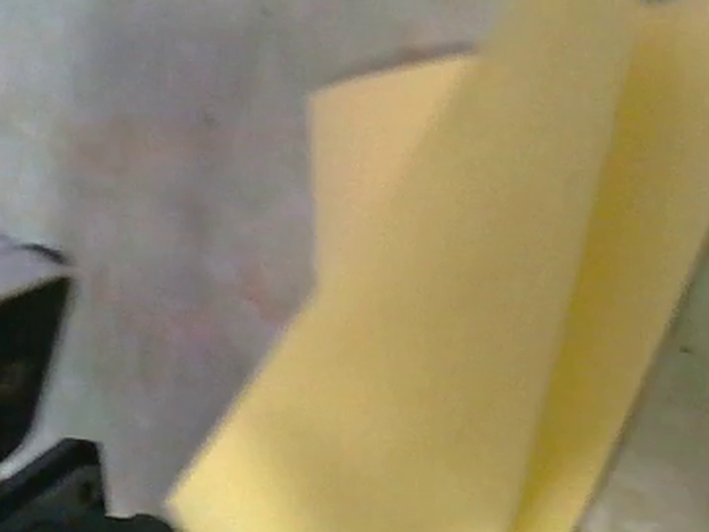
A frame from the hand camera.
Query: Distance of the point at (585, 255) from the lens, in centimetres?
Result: 10.8 centimetres
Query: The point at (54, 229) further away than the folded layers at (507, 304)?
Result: yes
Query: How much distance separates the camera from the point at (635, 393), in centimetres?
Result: 10.4 centimetres
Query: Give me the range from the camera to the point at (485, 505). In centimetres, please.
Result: 11.8 centimetres
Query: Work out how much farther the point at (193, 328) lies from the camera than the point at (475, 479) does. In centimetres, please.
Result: 7.4 centimetres
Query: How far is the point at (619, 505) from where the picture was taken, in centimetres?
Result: 10.6 centimetres
